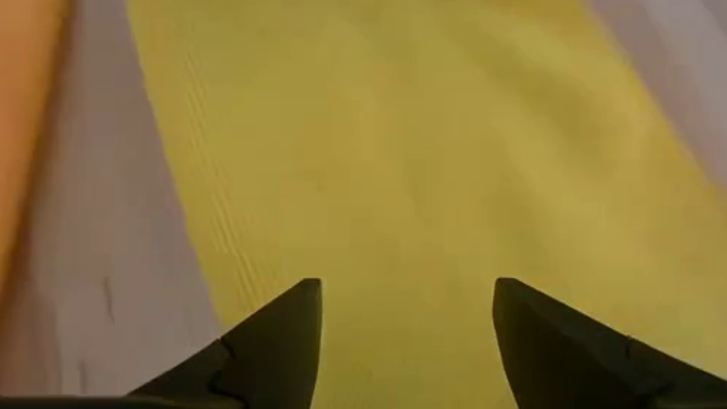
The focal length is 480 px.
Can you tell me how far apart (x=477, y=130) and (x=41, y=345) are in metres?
0.15

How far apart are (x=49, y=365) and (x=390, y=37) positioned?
5.88 inches

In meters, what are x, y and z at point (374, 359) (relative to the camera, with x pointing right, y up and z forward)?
(0.003, -0.044, 0.136)

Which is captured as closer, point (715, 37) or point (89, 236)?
point (89, 236)

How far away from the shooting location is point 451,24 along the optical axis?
0.17m

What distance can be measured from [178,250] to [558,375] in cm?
11.3

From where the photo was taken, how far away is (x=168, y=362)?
0.14 m

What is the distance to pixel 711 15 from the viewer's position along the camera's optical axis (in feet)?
0.58

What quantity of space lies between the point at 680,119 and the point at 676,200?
31 millimetres

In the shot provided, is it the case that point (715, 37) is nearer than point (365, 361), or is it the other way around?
point (365, 361)

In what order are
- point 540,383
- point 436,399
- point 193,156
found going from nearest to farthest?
1. point 540,383
2. point 436,399
3. point 193,156

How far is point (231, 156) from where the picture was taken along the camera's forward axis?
0.516 feet

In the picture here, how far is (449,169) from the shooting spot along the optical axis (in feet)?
0.51

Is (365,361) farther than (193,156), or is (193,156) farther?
(193,156)

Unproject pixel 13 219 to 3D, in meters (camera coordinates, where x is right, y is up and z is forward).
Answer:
(-0.108, -0.005, 0.149)

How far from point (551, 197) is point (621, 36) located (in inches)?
2.87

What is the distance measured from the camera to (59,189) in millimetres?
154

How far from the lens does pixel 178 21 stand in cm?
17.5

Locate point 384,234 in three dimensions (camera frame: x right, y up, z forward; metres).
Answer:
(0.007, -0.009, 0.148)

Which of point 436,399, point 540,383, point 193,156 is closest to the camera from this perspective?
point 540,383

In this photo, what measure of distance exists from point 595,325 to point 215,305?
10.4cm

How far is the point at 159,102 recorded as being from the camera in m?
0.16

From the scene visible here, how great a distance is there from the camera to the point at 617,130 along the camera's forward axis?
0.16 metres
